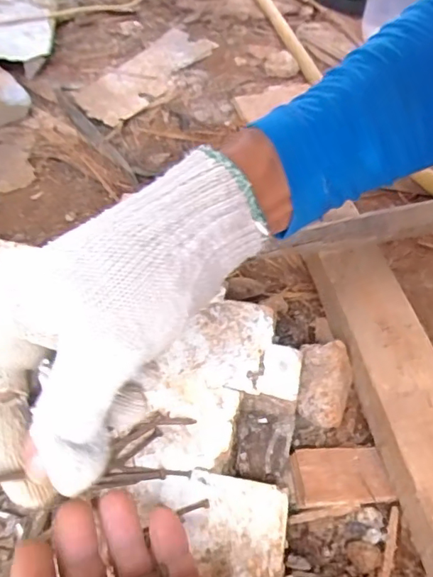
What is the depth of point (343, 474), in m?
0.326
